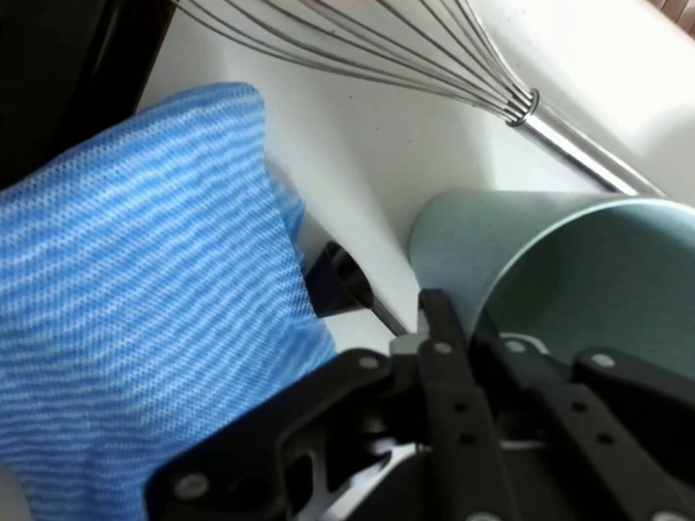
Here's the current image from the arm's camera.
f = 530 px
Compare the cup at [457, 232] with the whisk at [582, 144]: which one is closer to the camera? The cup.
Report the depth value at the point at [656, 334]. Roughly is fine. 21 centimetres.
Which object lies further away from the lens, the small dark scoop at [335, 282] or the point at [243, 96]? The small dark scoop at [335, 282].
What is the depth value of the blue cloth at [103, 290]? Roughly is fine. 17 centimetres.
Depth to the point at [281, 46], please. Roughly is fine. 22 centimetres.
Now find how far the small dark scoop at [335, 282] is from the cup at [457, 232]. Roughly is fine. 6 centimetres.
